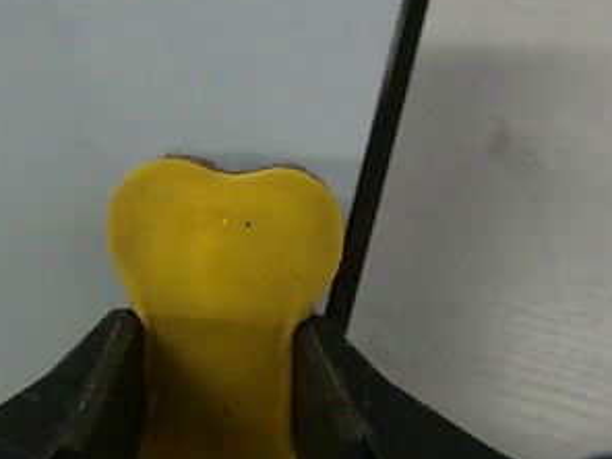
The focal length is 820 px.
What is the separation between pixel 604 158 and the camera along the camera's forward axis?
0.832ft

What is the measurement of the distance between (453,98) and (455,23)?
2.7 cm

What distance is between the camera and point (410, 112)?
276 millimetres

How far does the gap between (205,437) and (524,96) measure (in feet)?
0.567

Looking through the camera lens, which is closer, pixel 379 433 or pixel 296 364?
pixel 379 433

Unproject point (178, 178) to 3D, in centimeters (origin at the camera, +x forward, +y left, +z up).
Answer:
(13.2, 2.1, 0.8)

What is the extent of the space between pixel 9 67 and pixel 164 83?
30mm

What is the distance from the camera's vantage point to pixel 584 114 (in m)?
0.259

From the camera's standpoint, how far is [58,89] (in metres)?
0.147

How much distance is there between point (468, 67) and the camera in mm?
274

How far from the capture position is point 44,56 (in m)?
0.147

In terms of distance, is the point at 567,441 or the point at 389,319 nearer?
the point at 567,441

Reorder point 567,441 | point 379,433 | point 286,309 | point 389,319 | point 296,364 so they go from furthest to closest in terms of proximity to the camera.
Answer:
1. point 389,319
2. point 567,441
3. point 286,309
4. point 296,364
5. point 379,433

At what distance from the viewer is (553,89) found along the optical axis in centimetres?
26.3

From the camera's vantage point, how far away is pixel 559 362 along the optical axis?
0.243m

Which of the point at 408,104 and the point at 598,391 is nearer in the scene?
the point at 598,391

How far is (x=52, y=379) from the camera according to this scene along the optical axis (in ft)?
0.340

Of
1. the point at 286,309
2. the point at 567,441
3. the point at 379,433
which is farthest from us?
the point at 567,441

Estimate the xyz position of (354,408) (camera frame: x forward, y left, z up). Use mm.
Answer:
(96, -5, -21)

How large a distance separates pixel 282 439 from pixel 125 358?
36mm

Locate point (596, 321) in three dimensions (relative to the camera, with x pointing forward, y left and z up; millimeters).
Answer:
(243, -83, -26)

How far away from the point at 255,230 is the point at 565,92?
16.2cm
